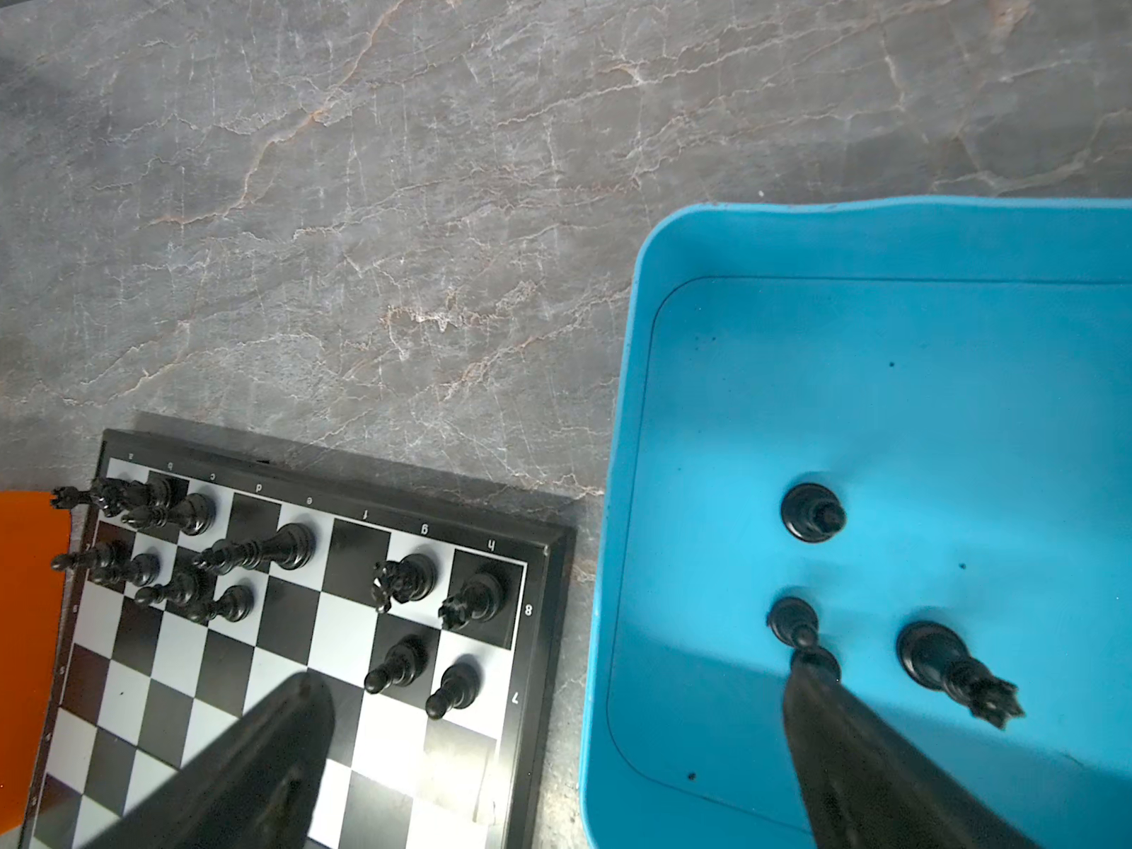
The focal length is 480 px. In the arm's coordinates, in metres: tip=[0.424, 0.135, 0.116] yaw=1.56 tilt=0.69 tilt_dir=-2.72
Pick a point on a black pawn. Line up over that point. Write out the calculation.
Black pawn: pixel (459, 688)
Going straight down, the gripper lands at: (599, 634)
Error right in the image ≈ -0.063 m
Error up in the image ≈ -0.032 m
Image right, in the arm's axes = (cos(yaw), sin(yaw)) = (cos(1.56), sin(1.56)) = (0.011, 1.000)
Image up, in the arm's axes = (-sin(yaw), cos(yaw)) = (-1.000, 0.011)
Move = error right · image right + error up · image up = -0.063 · (0.011, 1.000) + (-0.032) · (-1.000, 0.011) = (0.031, -0.063) m
New position = tip + move = (0.424, 0.135) + (0.031, -0.063) = (0.455, 0.072) m
Distance to move = √(0.031² + (-0.063)²) = 0.070 m
Lined up to begin with (within 0.02 m)? 0.070 ≥ 0.02, so no
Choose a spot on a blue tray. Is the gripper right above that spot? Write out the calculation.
Blue tray: pixel (988, 364)
Going straight down, the gripper lands at: (599, 634)
Error right in the image ≈ 0.124 m
Error up in the image ≈ 0.078 m
Image right, in the arm's axes = (cos(yaw), sin(yaw)) = (cos(1.56), sin(1.56)) = (0.011, 1.000)
Image up, in the arm's axes = (-sin(yaw), cos(yaw)) = (-1.000, 0.011)
Move = error right · image right + error up · image up = 0.124 · (0.011, 1.000) + 0.078 · (-1.000, 0.011) = (-0.077, 0.125) m
New position = tip + move = (0.424, 0.135) + (-0.077, 0.125) = (0.347, 0.260) m
Distance to move = √((-0.077)² + 0.125²) = 0.147 m
Lined up (within 0.02 m)? 0.147 ≥ 0.02, so no
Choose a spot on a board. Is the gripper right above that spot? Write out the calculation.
Board: pixel (157, 679)
Going straight down, the gripper lands at: (599, 634)
Error right in the image ≈ -0.237 m
Error up in the image ≈ -0.050 m
Image right, in the arm's axes = (cos(yaw), sin(yaw)) = (cos(1.56), sin(1.56)) = (0.011, 1.000)
Image up, in the arm's axes = (-sin(yaw), cos(yaw)) = (-1.000, 0.011)
Move = error right · image right + error up · image up = -0.237 · (0.011, 1.000) + (-0.050) · (-1.000, 0.011) = (0.047, -0.238) m
New position = tip + move = (0.424, 0.135) + (0.047, -0.238) = (0.471, -0.103) m
Distance to move = √(0.047² + (-0.238)²) = 0.243 m
Lined up (within 0.02 m)? 0.243 ≥ 0.02, so no
